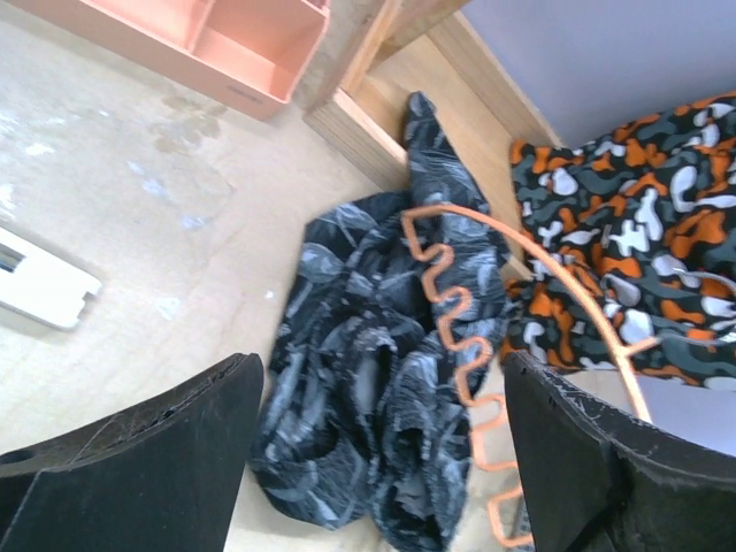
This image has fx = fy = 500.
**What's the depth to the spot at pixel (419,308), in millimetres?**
485mm

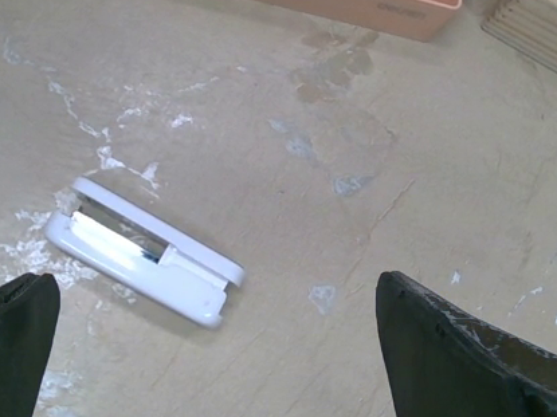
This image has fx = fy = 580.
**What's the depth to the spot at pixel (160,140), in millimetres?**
338mm

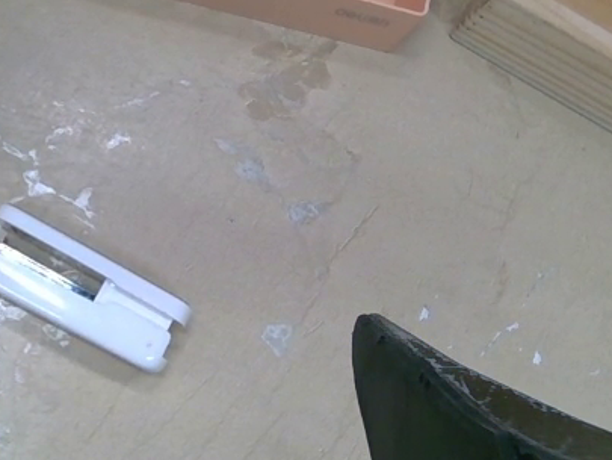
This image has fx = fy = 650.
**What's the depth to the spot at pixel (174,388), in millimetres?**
319mm

